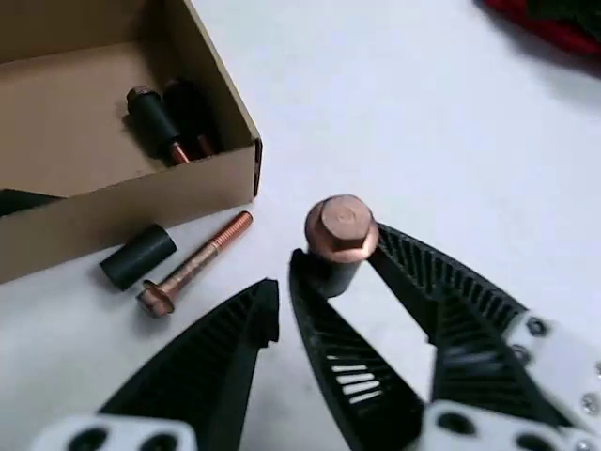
Q: Say the depth of the loose sleeve at (137,256).
A: roughly 22.1 centimetres
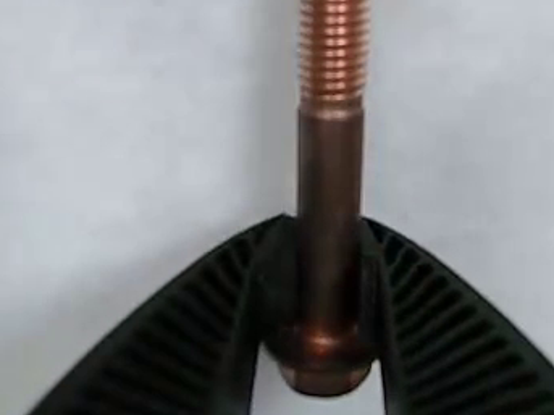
Q: Say the depth of the copper bolt at (330,71).
A: roughly 10.8 centimetres
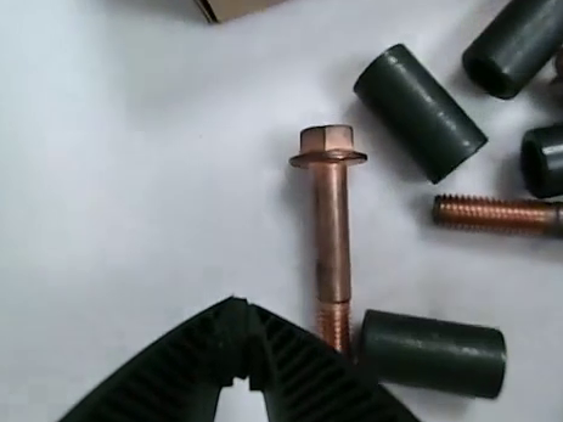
Q: Say the depth of the slanted sleeve at (421,110).
A: roughly 14.4 centimetres
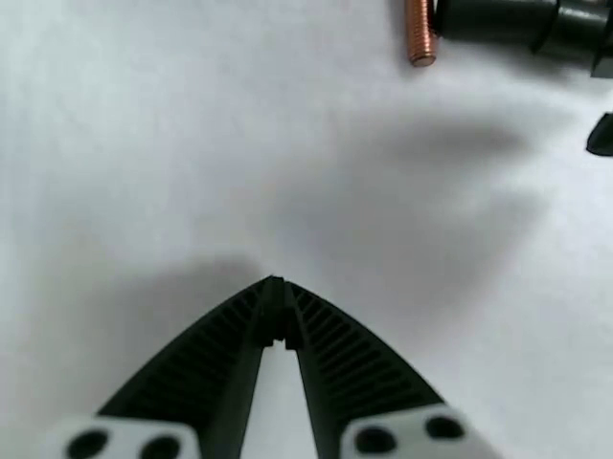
Q: Say the depth of the copper bolt at (419,33).
A: roughly 15.4 centimetres
